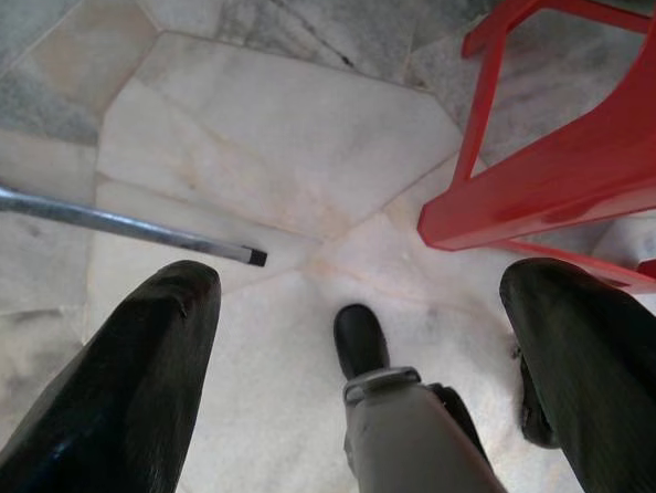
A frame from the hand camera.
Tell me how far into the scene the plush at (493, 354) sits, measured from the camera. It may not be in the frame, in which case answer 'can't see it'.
can't see it
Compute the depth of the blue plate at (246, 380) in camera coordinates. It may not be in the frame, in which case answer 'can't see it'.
can't see it
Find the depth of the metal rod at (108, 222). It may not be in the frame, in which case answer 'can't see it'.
46.7 centimeters
